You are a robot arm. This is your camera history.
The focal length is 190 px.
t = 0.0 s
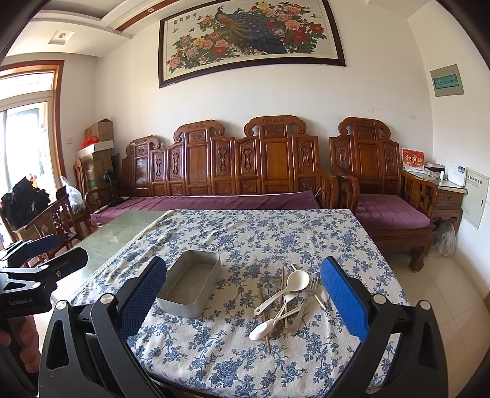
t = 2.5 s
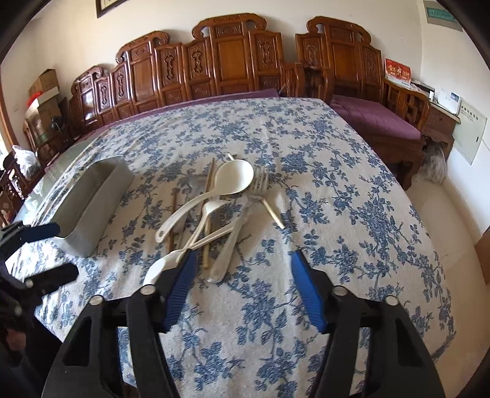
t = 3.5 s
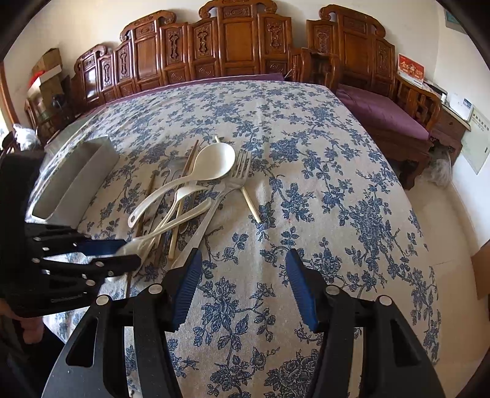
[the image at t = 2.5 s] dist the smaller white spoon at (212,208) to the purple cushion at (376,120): 0.9 meters.
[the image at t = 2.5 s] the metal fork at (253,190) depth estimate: 0.3 meters.
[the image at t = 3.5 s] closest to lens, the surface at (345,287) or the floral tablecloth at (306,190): The surface at (345,287).
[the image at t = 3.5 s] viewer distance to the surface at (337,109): 0.4 meters.
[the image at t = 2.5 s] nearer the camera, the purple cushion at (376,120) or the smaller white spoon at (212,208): The smaller white spoon.
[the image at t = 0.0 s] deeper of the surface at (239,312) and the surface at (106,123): The surface at (106,123).
